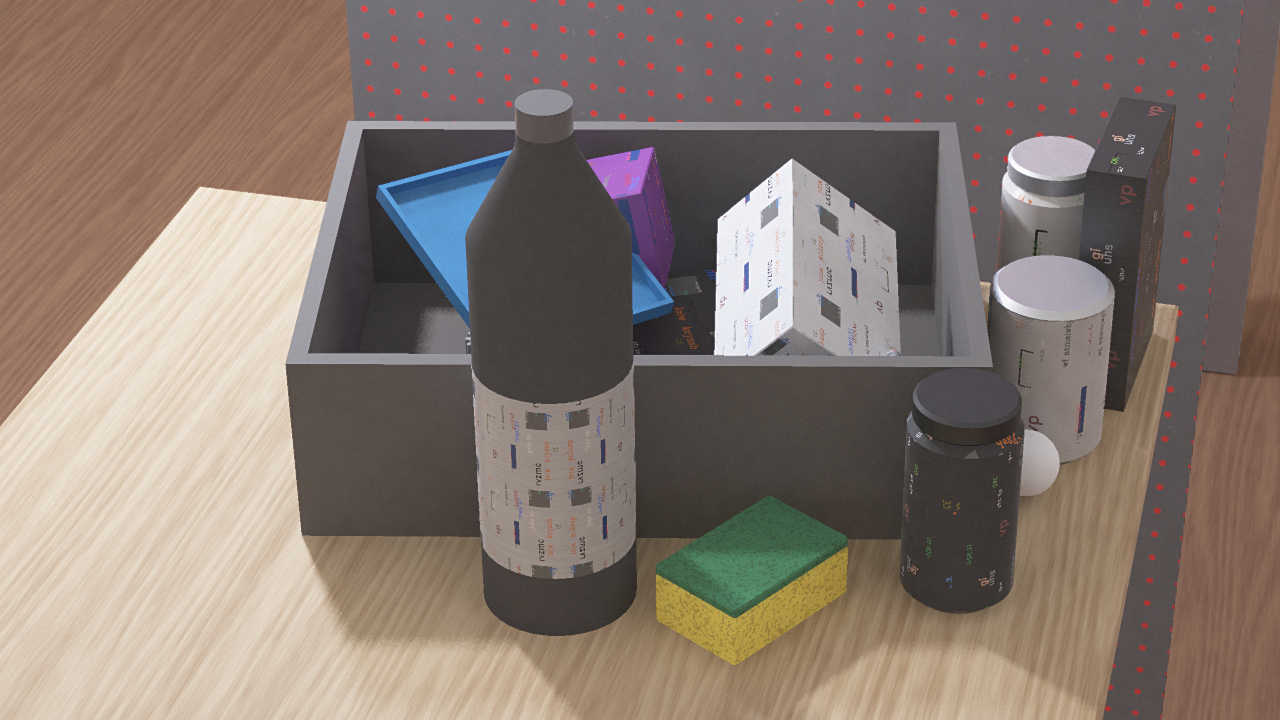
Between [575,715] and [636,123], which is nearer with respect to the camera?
[575,715]

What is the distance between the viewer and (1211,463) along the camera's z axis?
117.97 inches

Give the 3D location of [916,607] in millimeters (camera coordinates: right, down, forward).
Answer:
(157, 140, 1553)

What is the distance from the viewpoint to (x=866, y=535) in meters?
1.61

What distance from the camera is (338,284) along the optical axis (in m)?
1.69

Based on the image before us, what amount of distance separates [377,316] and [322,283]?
0.19 metres

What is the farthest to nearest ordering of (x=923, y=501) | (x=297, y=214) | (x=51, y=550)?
(x=297, y=214) → (x=51, y=550) → (x=923, y=501)

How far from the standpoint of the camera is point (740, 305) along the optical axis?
5.337 ft

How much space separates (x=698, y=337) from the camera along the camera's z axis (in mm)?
1722

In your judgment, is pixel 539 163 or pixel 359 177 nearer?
pixel 539 163

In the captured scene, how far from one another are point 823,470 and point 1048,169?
0.945ft

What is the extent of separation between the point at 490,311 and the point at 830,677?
278mm

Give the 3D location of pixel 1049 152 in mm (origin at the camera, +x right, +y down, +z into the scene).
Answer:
(263, -133, 1761)

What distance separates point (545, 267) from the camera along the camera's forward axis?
4.626 ft

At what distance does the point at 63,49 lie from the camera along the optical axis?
12.838 feet

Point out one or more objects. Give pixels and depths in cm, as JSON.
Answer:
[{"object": "jar", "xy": [961, 490], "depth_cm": 149.5}, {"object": "box", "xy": [804, 273], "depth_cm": 160.6}]

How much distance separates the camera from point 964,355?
5.235 feet

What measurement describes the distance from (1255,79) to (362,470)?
162.7 cm
